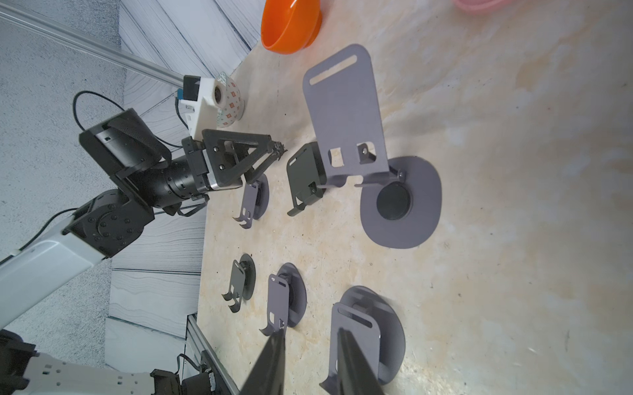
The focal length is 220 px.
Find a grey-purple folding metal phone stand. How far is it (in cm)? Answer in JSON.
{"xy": [401, 196], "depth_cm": 20.8}
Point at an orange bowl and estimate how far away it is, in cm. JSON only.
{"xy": [291, 19], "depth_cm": 28.5}
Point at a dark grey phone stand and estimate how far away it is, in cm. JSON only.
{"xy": [242, 269], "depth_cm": 42.3}
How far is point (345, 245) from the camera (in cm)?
26.1
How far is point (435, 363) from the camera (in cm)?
18.0
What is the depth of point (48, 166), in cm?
53.7
